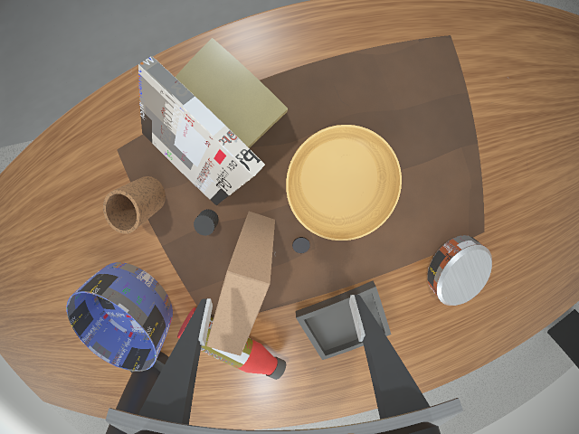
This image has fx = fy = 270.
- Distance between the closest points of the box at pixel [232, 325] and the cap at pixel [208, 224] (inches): 1 in
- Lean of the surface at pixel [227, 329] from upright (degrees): 90 deg
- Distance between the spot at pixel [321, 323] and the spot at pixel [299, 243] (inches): 5 in
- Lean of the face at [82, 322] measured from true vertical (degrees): 1 deg
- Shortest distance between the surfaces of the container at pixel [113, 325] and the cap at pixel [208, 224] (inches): 4 in
